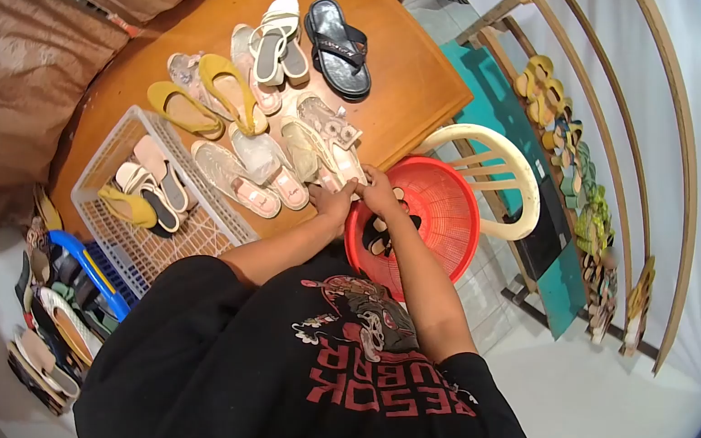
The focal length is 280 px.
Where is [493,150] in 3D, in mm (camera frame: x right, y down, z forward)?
(372, -171, 644)

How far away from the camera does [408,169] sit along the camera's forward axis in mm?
993

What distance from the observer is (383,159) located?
26.72 inches

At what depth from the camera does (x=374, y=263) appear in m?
0.96

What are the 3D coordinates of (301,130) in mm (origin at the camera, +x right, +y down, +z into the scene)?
(-104, -190, 574)

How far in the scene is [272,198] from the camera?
0.64 meters

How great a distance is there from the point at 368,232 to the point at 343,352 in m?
0.76

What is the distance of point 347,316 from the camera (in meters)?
0.31

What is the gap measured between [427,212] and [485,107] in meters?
0.45

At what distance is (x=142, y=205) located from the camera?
0.54 meters

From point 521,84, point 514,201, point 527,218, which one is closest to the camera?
point 521,84

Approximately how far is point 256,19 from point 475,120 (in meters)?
0.74

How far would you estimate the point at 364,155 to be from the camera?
674 millimetres

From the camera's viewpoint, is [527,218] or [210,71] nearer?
[210,71]

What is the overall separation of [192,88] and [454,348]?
74.9 cm

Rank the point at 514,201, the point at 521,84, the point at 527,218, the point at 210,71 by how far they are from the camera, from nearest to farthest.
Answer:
the point at 210,71, the point at 521,84, the point at 527,218, the point at 514,201

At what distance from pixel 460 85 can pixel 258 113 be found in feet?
1.76

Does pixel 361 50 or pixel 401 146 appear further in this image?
pixel 401 146

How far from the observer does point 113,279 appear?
1.685 ft

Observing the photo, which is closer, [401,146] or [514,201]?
[401,146]

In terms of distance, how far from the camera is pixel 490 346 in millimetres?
1714

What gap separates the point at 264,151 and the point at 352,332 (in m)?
0.45

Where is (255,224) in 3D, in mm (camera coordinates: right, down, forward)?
(-238, 17, 673)
